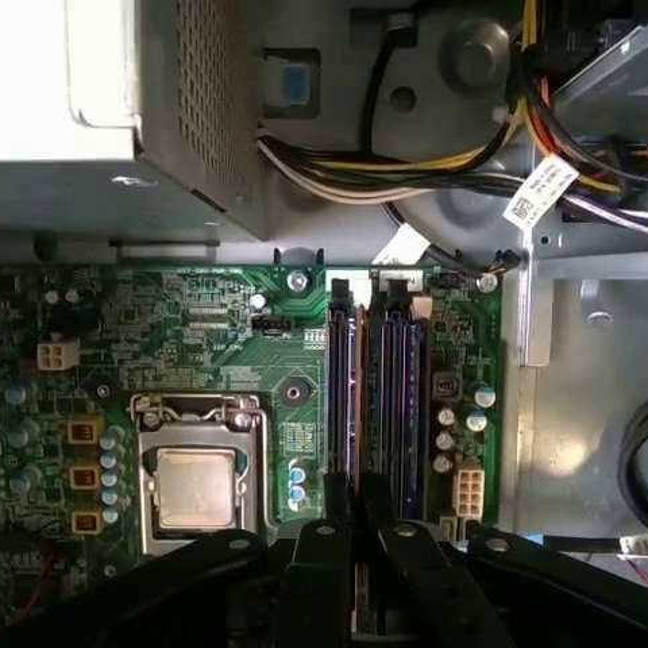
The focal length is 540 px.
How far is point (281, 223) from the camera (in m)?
0.212
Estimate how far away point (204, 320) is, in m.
0.207
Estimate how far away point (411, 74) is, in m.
0.206
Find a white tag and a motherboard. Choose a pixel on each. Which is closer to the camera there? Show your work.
White tag: pixel (552, 174), depth ≈ 17.2 cm
Motherboard: pixel (91, 417), depth ≈ 20.6 cm
Comparison: 17.2 < 20.6
Closer to the camera: white tag
